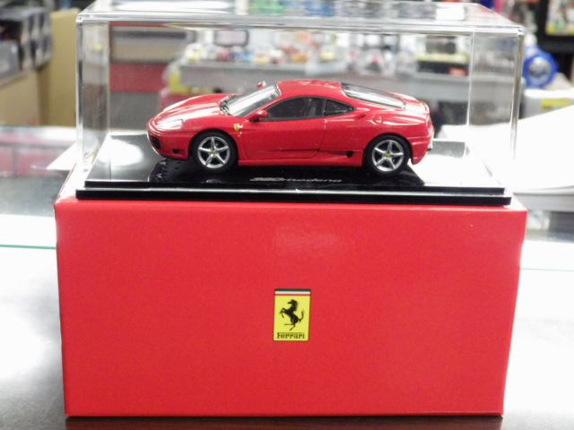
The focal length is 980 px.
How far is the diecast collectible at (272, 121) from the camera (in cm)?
35.7
